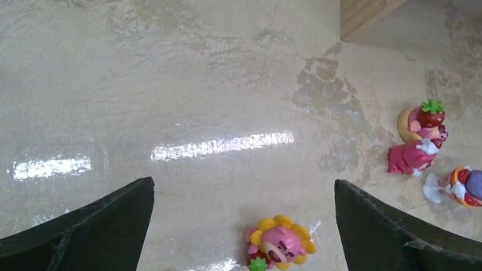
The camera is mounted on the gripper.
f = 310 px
(1) By how much should the gripper move forward to bring its tips level with the bunny @ <469, 183> (metres)? Tell me briefly.
Solution: About 0.117 m.
(2) By how much should the gripper move forward to bring its tips level with the sunflower bear @ <280, 242> (metres)? Tell me briefly.
Solution: About 0.028 m.
(3) By how much should the gripper move forward to bring its tips level with the strawberry bear @ <417, 143> (metres)? Tell me briefly.
Solution: About 0.150 m.
